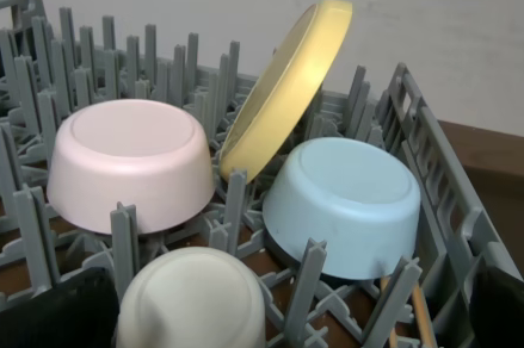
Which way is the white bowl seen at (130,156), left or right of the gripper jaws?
left
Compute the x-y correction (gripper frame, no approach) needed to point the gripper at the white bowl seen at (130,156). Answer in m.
left: 0.098 m, down: 0.037 m
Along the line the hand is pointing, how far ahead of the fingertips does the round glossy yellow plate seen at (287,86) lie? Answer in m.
around 0.173 m
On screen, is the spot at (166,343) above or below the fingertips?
below
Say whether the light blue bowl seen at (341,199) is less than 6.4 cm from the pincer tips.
no
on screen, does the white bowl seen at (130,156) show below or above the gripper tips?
above
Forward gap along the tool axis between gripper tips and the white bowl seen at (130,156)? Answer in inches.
around 5.7 in
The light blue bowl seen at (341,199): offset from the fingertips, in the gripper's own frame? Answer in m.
right: 0.034 m, down: 0.061 m, forward: 0.133 m
